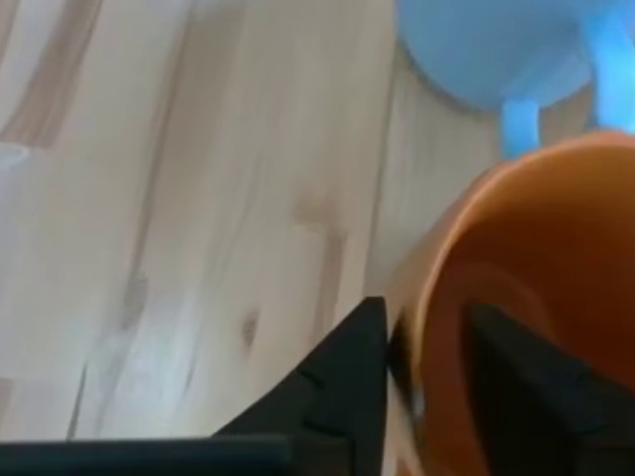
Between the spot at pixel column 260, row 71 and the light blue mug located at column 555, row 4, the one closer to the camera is the light blue mug located at column 555, row 4.
